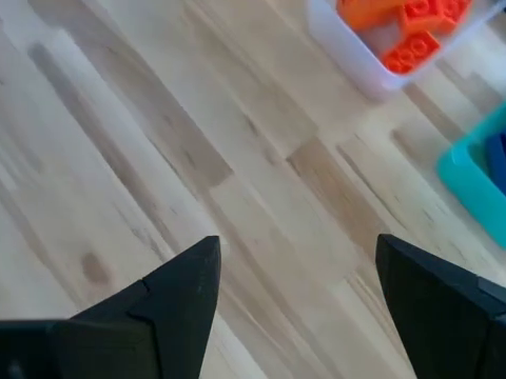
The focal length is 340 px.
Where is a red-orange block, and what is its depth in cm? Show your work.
Position in the image: (416, 48)
Opposite edges: (402, 42), (421, 65)
Apparent size = sqrt((421 - 402)^2 + (65 - 42)^2) = 30 px
Real size: about 2.8 cm
Distance from the camera = focal length * real size / apparent size = 340 * 2.8 / 30 = 31.7 cm
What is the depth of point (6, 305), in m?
0.297
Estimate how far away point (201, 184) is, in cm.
31.7
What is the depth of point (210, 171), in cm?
31.9
